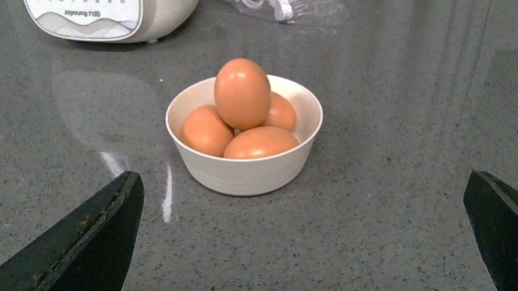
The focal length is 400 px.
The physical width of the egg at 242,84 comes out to 4 cm.
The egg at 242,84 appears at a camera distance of 28 cm.
